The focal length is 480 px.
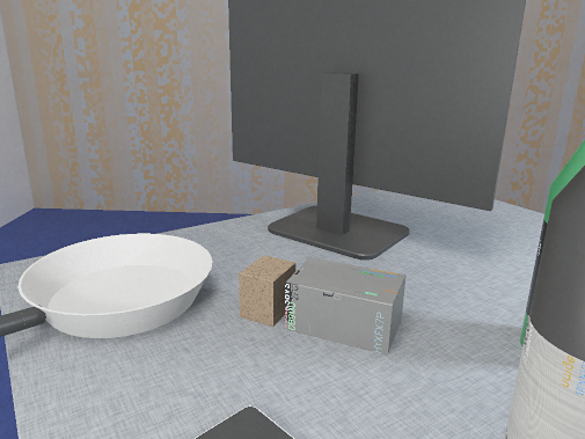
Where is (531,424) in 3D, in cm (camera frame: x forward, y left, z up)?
(31.3, -15.2, -13.1)

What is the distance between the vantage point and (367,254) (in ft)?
2.514

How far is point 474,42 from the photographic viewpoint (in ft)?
2.154

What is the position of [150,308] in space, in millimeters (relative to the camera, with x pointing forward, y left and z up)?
(539, 161, -100)

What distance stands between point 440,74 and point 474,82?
49mm

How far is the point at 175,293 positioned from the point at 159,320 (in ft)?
0.270

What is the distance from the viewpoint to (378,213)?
982mm

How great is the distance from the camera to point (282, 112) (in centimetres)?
88.2

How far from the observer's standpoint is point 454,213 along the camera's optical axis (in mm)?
988

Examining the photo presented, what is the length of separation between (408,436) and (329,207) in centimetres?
46.8

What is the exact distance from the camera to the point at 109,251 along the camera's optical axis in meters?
0.722

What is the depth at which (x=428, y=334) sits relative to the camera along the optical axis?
57.5 centimetres

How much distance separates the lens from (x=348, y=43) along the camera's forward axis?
0.767m

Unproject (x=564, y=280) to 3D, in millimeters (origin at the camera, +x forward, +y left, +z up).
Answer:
(277, -154, -35)

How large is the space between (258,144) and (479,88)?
1.380 ft

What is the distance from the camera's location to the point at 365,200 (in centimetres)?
106.1

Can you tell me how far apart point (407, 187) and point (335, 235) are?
150 mm
